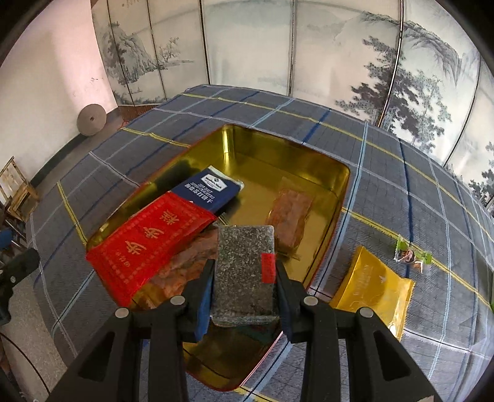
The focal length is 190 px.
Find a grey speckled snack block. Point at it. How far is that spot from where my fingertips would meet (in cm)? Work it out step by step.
Where the fingertips would meet: pixel (245, 266), depth ≈ 12.9 cm
Grey speckled snack block: pixel (245, 263), depth ≈ 10.3 cm
Forward = object depth − fingertip depth = 10.3 − 12.9 = -2.6 cm
Right of the fingertips ≈ 0.0 cm
Down from the fingertips ≈ -0.9 cm
Straight-line distance = √(forward² + right² + down²) = √((-2.6)² + 0.0² + (-0.9)²) = 2.8 cm
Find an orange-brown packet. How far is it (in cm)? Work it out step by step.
Location: (290, 216)
Opposite edges: (268, 215), (304, 225)
Apparent size = √((304 − 268)² + (225 − 215)²) = 37 px
Real size ≈ 3.7 cm
Distance from the camera = focal length × real size / apparent size = 190 × 3.7 / 37 = 19.0 cm
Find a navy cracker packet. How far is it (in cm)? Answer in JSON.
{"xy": [207, 190], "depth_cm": 19.8}
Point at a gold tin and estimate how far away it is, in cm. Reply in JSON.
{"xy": [312, 158], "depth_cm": 20.6}
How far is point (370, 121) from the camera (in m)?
0.68
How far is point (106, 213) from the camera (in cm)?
21.7
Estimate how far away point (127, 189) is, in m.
0.24
